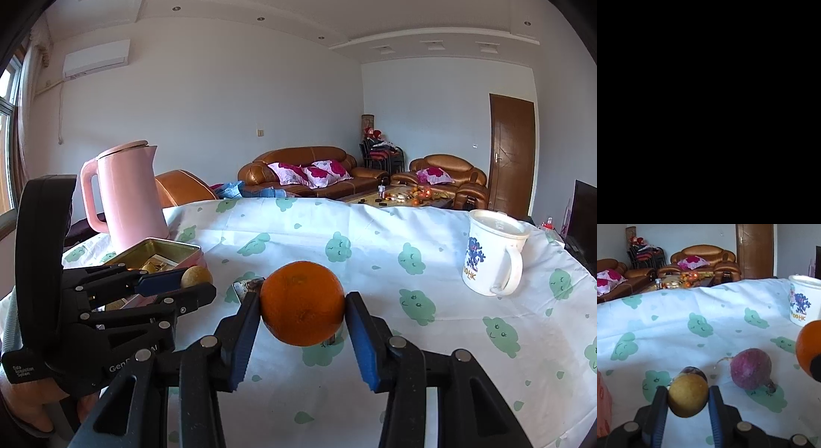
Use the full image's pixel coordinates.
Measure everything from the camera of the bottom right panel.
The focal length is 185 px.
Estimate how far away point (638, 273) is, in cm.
321.4
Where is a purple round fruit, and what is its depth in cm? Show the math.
Location: (750, 368)
Endpoints: (747, 349), (754, 390)
Size in the image = sqrt((754 - 747)^2 + (390 - 349)^2) = 42 px
Actual size ≈ 4.7 cm
Depth = focal length * actual size / size in the image = 185 * 4.7 / 42 = 20.7 cm
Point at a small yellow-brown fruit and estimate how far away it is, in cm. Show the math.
Location: (688, 395)
Endpoints: (688, 374), (688, 417)
Size in the image = 417 - 374 = 43 px
Actual size ≈ 2.7 cm
Depth = focal length * actual size / size in the image = 185 * 2.7 / 43 = 11.6 cm
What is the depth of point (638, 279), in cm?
293.7
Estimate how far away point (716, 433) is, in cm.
8.2
